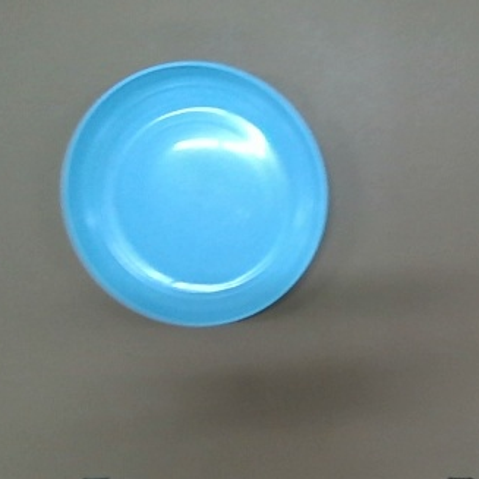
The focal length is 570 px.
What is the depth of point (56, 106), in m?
0.432
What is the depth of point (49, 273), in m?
0.455
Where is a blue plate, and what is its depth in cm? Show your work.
Location: (197, 185)
Edges: (62, 194), (327, 194)
Size in pixels = 327 - 62 = 265 px
True size ≈ 19.8 cm
Depth = focal length * true size / size in pixels = 570 * 19.8 / 265 = 42.6 cm
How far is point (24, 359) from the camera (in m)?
0.466
